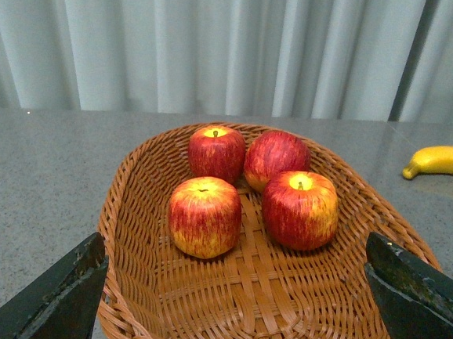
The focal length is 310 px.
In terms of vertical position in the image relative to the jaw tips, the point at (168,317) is further down.
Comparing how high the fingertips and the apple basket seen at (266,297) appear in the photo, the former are higher.
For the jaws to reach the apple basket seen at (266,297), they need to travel 4.2 cm right, 14.1 cm down and 8.7 cm forward.
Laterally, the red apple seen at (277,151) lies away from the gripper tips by 6.9 cm right.
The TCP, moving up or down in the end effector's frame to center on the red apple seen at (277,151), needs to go 7.3 cm down.
